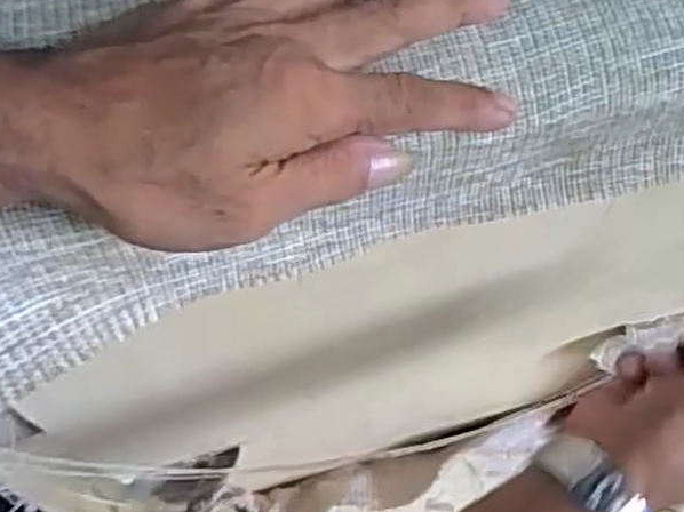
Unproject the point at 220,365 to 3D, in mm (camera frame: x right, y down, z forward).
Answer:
(-67, 61, 494)

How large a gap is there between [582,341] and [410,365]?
152mm

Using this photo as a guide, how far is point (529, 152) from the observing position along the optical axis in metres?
0.351

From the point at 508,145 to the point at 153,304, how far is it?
0.521 ft

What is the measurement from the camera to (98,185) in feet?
0.905

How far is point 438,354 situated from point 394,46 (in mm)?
298

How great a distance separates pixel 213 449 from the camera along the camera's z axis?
611 millimetres

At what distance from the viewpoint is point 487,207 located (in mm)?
378

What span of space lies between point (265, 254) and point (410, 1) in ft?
0.401

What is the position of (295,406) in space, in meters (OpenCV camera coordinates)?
(-0.029, 0.102, 0.588)

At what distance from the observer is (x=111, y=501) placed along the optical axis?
2.636 ft

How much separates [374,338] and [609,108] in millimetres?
229

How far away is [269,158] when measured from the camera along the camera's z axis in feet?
0.932

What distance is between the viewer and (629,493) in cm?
36.1

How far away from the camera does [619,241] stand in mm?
482

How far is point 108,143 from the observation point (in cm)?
27.3

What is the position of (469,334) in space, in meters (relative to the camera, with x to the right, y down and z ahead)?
(0.086, 0.051, 0.547)
